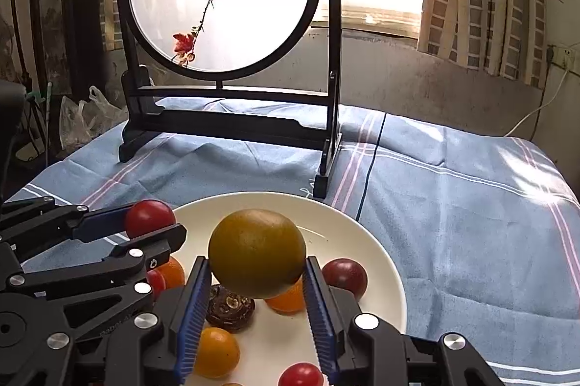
Pushing the brown fruit located at (x=256, y=247) to the red tomato located at (x=300, y=384) moves it, in depth from the camera, farther
In distance from the camera, the brown fruit located at (x=256, y=247) compared with the dark red round fruit located at (x=343, y=273) is closer.
The displacement taking the white plate located at (x=275, y=342) to the brown fruit located at (x=256, y=247), expressed in the camera's left/right, up/down and forward/back, is 1 cm to the left, 10 cm up and 11 cm back.
Considering only the image's vertical axis, the way the dark red round fruit located at (x=343, y=273) lies from the white plate located at (x=275, y=342) is up.
The way the red tomato located at (x=300, y=384) must go, vertically in the frame, to land at the dark red round fruit located at (x=343, y=273) is up.
